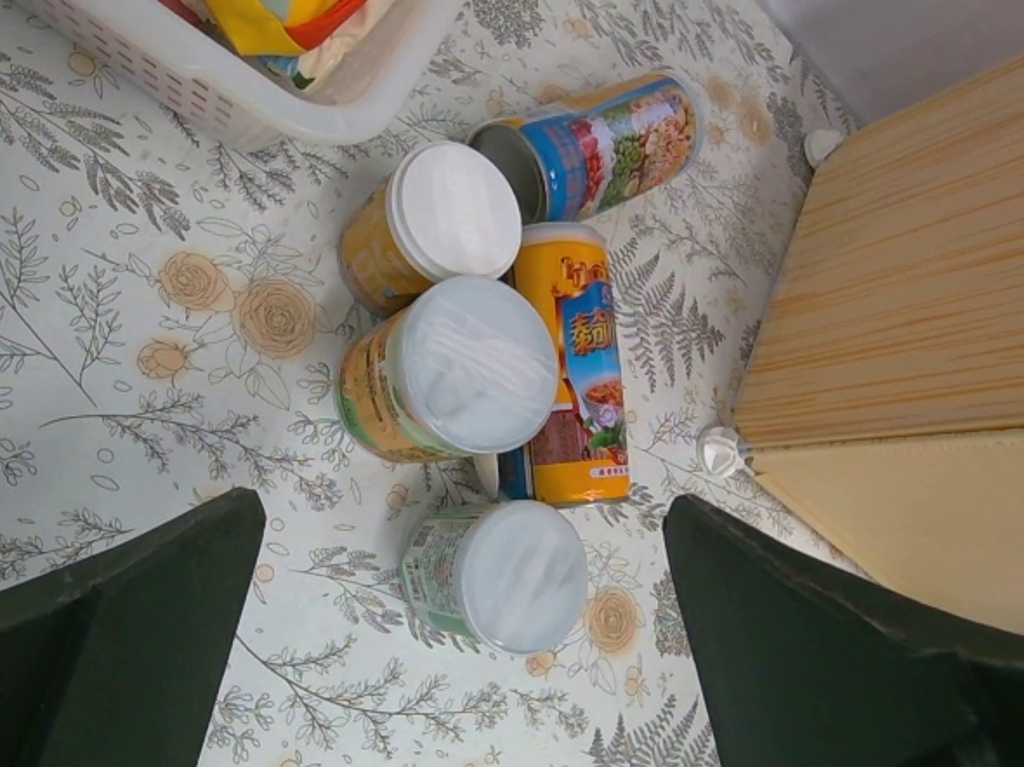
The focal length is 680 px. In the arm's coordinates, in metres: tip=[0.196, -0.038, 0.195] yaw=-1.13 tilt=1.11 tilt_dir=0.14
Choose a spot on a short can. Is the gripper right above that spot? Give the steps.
Short can: pixel (512, 573)
Spot straight below the gripper: (256, 518)
Error right in the image ≈ 0.094 m
Error up in the image ≈ -0.024 m
Image right, in the arm's axes = (cos(yaw), sin(yaw)) = (cos(-1.13), sin(-1.13)) = (0.427, -0.904)
Image up, in the arm's axes = (-sin(yaw), cos(yaw)) = (0.904, 0.427)
Move = error right * image right + error up * image up = 0.094 * (0.427, -0.904) + (-0.024) * (0.904, 0.427) = (0.018, -0.095) m
New position = tip + move = (0.196, -0.038) + (0.018, -0.095) = (0.214, -0.133) m
Length of the move = sqrt(0.018^2 + (-0.095)^2) = 0.097 m
Lined up (within 0.02 m)? 0.097 >= 0.02, so no
